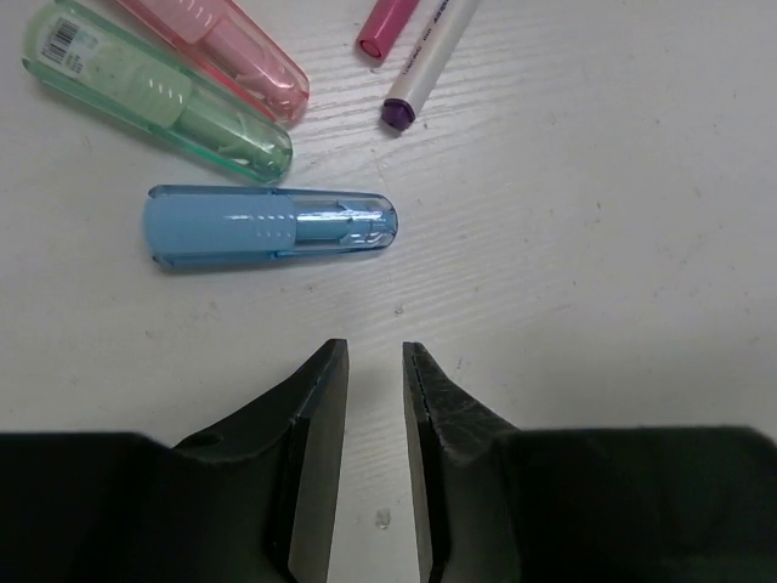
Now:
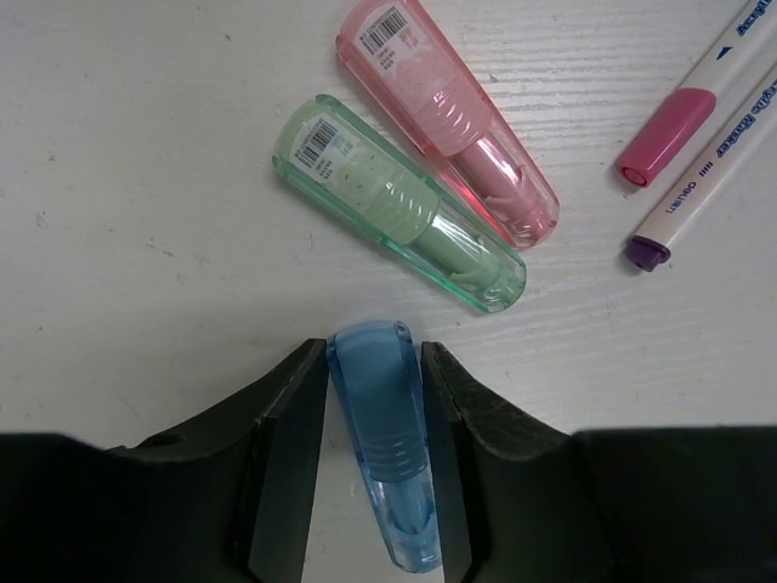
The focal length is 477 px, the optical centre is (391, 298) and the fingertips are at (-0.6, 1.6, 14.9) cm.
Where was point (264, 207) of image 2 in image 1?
[33, 116]
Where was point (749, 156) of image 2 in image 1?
[457, 17]
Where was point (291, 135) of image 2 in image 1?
[34, 35]
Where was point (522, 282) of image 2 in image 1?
[288, 149]
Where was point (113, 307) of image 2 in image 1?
out of view
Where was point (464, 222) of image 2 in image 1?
[222, 103]
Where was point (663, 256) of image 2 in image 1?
[407, 111]
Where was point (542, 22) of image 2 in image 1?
out of view
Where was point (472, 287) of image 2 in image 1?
[244, 160]
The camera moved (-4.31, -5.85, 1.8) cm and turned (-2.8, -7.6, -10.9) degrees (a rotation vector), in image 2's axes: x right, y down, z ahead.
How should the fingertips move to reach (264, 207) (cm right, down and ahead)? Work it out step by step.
In image 1: (33, 116)
Lens distortion: small
Without the rotation = (33, 116) rotated by (2.8, 7.6, 10.9) degrees = (156, 49)
Disparity in y = 49 - 207 = -158 px
Pixels from centre = 49 - 298 = -249 px
Depth = (focal length * move down - pixels from centre * move ahead) / disparity = (477 * (-5.85) - (-249) * 1.8) / (-158) = (-2790.45 - (-448.2)) / (-158) = -2342.25 / (-158) = 14.8 cm
Right of the camera = (x - centre x) * depth / focal length = (264 - 391) * 14.8 / 477 = -3.9 cm
Down from the camera = (y - centre y) * depth / focal length = (207 - 298) * 14.8 / 477 = -2.8 cm
Offset = (right, down, depth) - fingertips = (-3.9, -2.8, 14.8) - (-0.6, 1.6, 14.9) = (-3.3, -4.4, -0.1) cm
If I closed now, would that point be between the fingertips? no
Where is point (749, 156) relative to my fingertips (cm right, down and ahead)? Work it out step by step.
In image 1: (457, 17)
Lens distortion: small
Without the rotation = (457, 17) rotated by (2.8, 7.6, 10.9) degrees = (584, -1)
Disparity in x = 584 - 749 = -165 px
Pixels from centre = 584 - 391 = 193 px
Depth = (focal length * move right - pixels from centre * move ahead) / disparity = (477 * (-4.31) - 193 * 1.8) / (-165) = (-2055.87 - 347.4) / (-165) = -2403.27 / (-165) = 14.6 cm
Right of the camera ~ 11.1 cm
Down from the camera ~ -4.4 cm
Offset = (right, down, depth) - fingertips = (11.1, -4.4, 14.6) - (-0.6, 1.6, 14.9) = (11.7, -6.0, -0.3) cm
If I closed now, would that point be between the fingertips? no
